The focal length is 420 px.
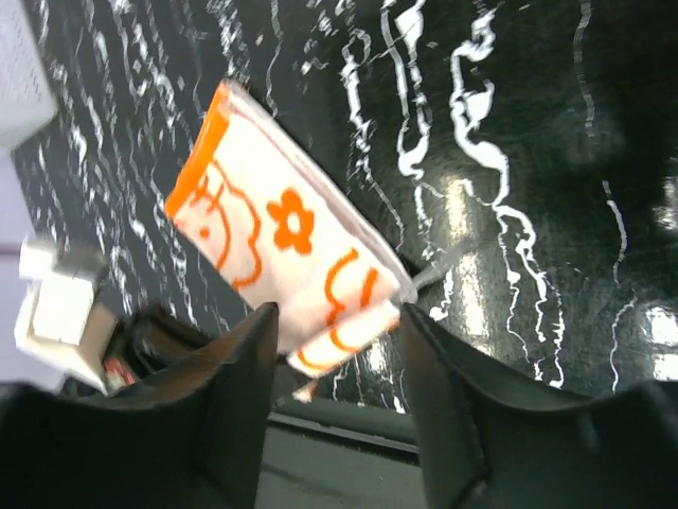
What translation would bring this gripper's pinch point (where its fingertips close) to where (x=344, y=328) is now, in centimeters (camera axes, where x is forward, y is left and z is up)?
(12.2, -0.3, -2.6)

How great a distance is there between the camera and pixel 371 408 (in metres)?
0.330

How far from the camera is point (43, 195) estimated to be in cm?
59.8

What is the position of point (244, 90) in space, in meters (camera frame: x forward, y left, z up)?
(0.321, 0.077, 0.131)

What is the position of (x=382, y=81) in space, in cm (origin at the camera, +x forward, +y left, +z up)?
(25.3, -2.4, 10.9)

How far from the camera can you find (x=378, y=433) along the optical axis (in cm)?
33.5

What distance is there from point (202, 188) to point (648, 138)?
309 millimetres

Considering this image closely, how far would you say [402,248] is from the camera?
0.275 m

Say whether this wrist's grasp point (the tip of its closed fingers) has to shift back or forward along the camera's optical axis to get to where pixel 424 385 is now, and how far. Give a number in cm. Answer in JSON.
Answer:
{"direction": "back", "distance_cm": 4.4}

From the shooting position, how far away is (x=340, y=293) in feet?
0.961

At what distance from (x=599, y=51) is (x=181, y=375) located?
21.9cm

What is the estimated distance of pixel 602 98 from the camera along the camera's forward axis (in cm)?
19.2

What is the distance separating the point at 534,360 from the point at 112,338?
0.828ft

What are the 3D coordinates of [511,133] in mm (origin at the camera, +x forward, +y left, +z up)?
(219, -89, 67)

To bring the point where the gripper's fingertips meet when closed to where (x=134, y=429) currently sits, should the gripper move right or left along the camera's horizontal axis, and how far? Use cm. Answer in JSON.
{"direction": "left", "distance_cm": 2.2}

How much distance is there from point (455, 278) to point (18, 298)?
0.724 metres

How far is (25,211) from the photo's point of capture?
665mm

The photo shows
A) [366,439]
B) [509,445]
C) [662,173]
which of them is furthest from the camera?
[366,439]

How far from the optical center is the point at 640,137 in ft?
0.616

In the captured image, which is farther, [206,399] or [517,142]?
[517,142]

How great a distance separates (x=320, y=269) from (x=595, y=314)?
172 mm

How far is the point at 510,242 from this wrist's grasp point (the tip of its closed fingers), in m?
0.131

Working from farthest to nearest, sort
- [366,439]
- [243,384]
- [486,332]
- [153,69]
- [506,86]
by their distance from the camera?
[153,69], [366,439], [486,332], [506,86], [243,384]

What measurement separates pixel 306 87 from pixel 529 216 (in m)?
0.171

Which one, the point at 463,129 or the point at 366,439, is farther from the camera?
the point at 366,439

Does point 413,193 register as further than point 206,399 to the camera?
Yes

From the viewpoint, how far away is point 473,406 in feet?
0.219
